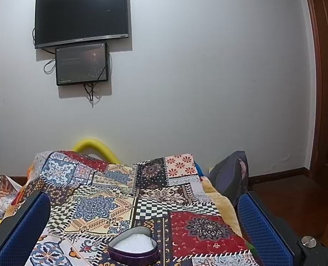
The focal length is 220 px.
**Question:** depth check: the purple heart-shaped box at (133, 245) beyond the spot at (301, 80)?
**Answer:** no

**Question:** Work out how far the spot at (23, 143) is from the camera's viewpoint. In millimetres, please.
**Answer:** 1598 mm

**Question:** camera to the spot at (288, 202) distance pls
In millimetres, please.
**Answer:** 1614 mm

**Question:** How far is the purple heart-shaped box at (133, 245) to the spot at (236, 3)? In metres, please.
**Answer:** 1.903 m

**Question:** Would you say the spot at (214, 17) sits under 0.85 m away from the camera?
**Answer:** no

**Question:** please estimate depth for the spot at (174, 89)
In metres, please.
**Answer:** 1.676 m

